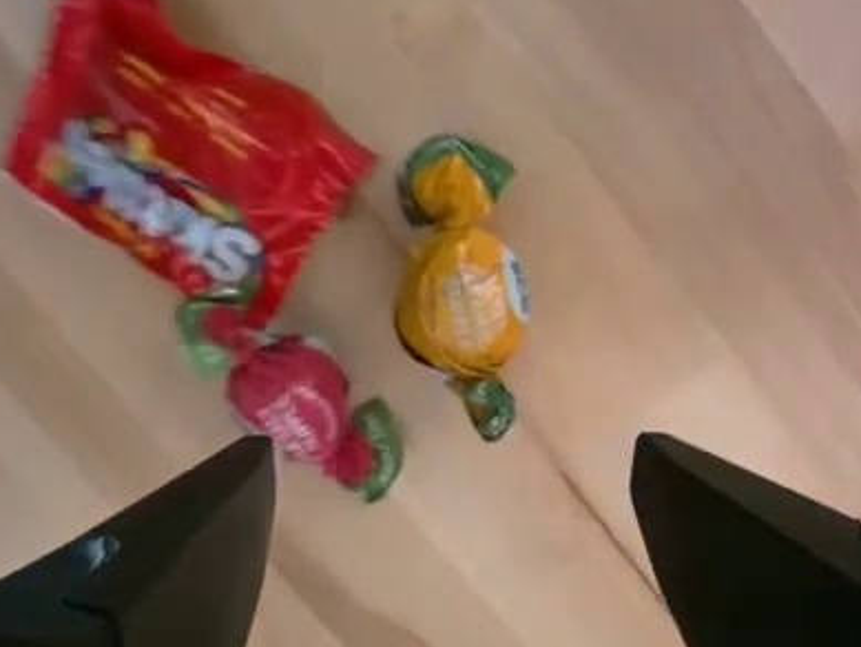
Panning which way, right or left, would be sensible if you want the red wrapped sweet at x=293, y=399 centred in the shot?
Answer: left
If the image is given a quarter turn counterclockwise, would the orange wrapped sweet at x=463, y=300 end up below or above the red wrapped sweet at x=293, y=399?
Answer: above
Turn the picture a quarter turn counterclockwise: would the red packet at x=175, y=145 be above or below the orange wrapped sweet at x=463, y=300?
Answer: below
